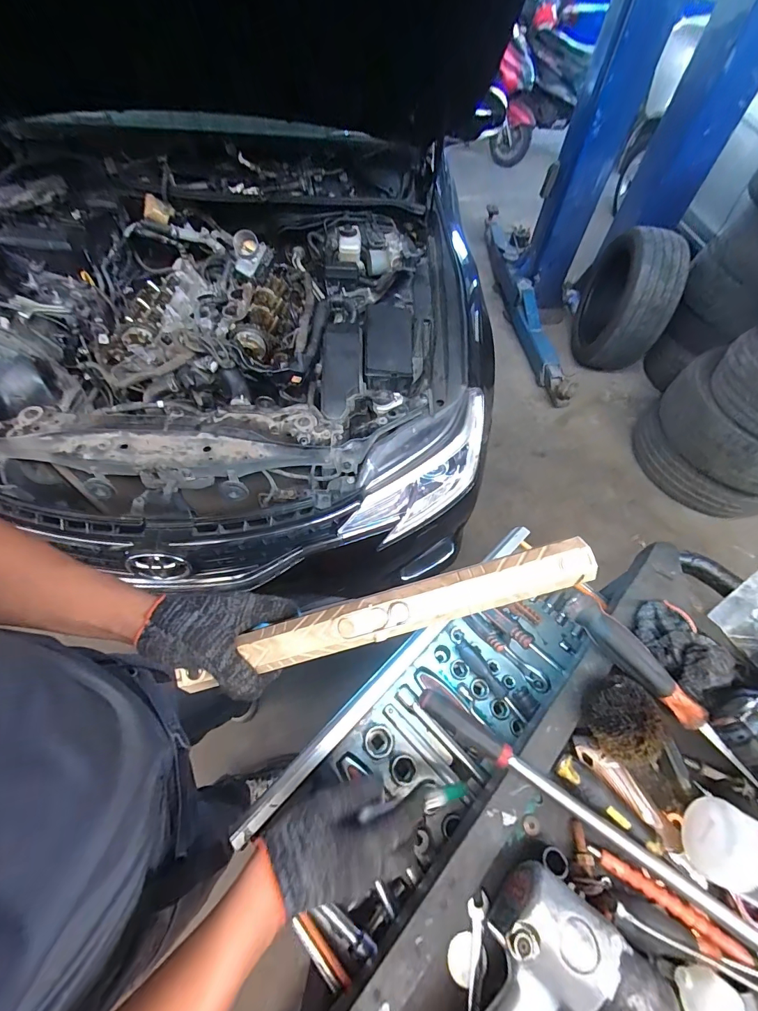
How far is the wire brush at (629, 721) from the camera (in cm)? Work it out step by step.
Edge pixels: (623, 675), (623, 764)
Real size across the line of sight ≈ 10.0 cm
Apparent size = 764 - 675 = 89 px
Focal length ≈ 400 px
Distance from the camera = focal length × real size / apparent size = 400 × 10.0 / 89 = 44.9 cm
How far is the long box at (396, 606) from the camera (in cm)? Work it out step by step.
Edge pixels: (244, 654), (593, 555)
Real size across the line of sight ≈ 34.2 cm
Apparent size = √((593 - 244)² + (654 - 555)²) = 363 px
Distance from the camera = focal length × real size / apparent size = 400 × 34.2 / 363 = 37.7 cm
